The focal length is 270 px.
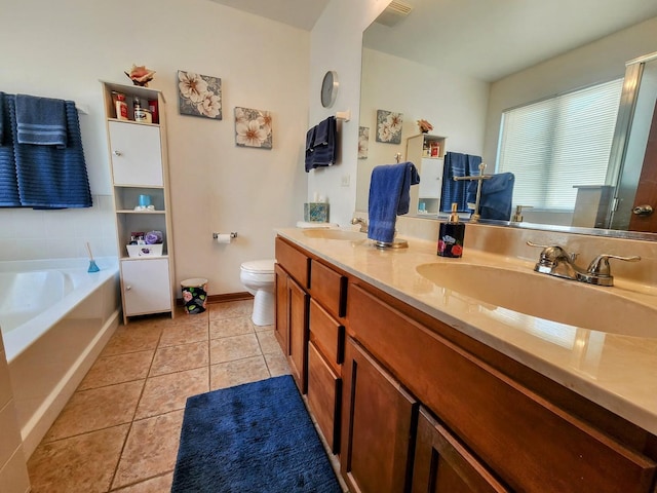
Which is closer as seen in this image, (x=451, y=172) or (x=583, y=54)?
(x=583, y=54)

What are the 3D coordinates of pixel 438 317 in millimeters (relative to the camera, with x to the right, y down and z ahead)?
(204, 132, 500)

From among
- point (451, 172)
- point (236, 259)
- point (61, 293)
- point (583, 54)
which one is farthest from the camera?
point (236, 259)

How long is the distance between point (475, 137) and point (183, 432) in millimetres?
1721

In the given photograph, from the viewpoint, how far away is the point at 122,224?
2102 millimetres

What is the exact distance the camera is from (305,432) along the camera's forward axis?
118 centimetres

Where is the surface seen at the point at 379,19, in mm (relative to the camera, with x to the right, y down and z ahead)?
(279, -1248, 1488)

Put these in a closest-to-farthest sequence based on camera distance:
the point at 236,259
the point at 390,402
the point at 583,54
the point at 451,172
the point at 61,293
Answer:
the point at 390,402 < the point at 583,54 < the point at 451,172 < the point at 61,293 < the point at 236,259

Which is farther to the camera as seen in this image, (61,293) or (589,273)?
(61,293)

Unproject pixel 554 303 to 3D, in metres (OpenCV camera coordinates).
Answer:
(0.57, 0.14, 0.69)

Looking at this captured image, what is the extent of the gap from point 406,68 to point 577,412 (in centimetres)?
155

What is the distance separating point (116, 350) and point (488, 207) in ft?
7.45

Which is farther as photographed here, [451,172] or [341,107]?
[341,107]

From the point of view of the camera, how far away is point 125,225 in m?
2.16

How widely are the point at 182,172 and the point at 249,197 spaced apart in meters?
0.59

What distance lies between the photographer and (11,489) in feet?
2.73

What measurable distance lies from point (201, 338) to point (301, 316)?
1.12m

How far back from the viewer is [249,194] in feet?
8.38

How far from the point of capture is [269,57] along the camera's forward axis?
2.42 metres

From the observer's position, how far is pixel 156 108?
6.77 feet

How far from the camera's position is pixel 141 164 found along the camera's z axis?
1958 millimetres

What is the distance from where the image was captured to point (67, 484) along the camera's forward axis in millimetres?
950

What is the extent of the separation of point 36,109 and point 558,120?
282 cm
